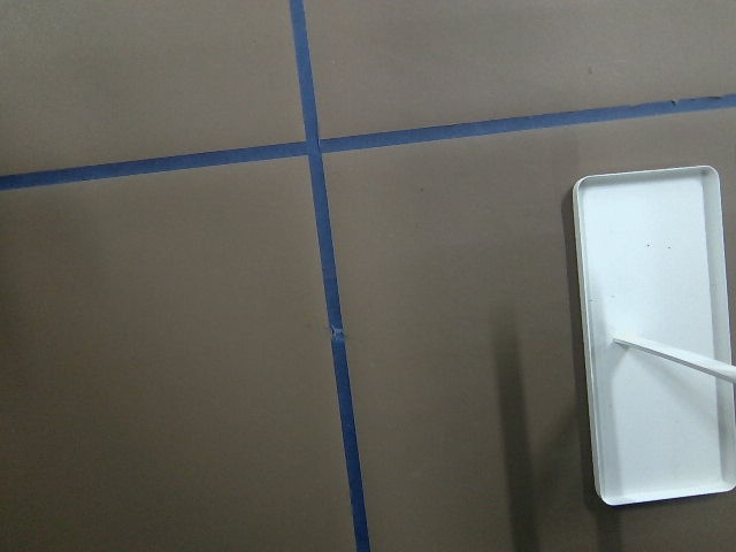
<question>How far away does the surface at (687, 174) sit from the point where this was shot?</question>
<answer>In camera coordinates, the surface at (687, 174) has a depth of 394mm.</answer>
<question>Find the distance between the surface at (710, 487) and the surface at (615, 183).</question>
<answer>The straight-line distance between the surface at (710, 487) and the surface at (615, 183) is 240mm.</answer>
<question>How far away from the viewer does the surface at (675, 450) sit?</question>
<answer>From the viewpoint of this photo, the surface at (675, 450) is 400mm away.</answer>
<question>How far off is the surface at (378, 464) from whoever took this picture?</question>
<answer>The range from the camera to the surface at (378, 464) is 394mm.</answer>
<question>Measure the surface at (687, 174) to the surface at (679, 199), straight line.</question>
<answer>Taking depth into account, the surface at (687, 174) and the surface at (679, 199) are 20mm apart.</answer>
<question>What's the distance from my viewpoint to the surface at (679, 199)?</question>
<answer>The camera depth at the surface at (679, 199) is 394mm.</answer>
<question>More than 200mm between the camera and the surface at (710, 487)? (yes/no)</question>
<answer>yes</answer>
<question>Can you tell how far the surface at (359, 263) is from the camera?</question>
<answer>Measured from the camera, the surface at (359, 263) is 388mm away.</answer>
